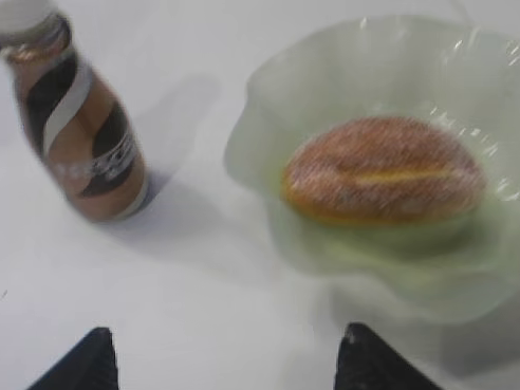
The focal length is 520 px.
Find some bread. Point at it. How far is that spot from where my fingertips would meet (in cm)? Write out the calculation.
Where the fingertips would meet: at (224, 340), depth ≈ 12.1 cm
Bread: at (373, 171), depth ≈ 28.0 cm
Ahead = object depth − fingertip depth = 28.0 − 12.1 = 15.9 cm
Right of the fingertips ≈ 7.9 cm
Down from the fingertips ≈ -5.8 cm
Distance = √(ahead² + right² + down²) = √(15.9² + 7.9² + (-5.8)²) = 18.7 cm
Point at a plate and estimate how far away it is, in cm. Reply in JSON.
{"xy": [477, 82], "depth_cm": 34.3}
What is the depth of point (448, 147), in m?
0.287
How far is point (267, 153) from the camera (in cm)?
32.1
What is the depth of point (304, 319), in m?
0.303
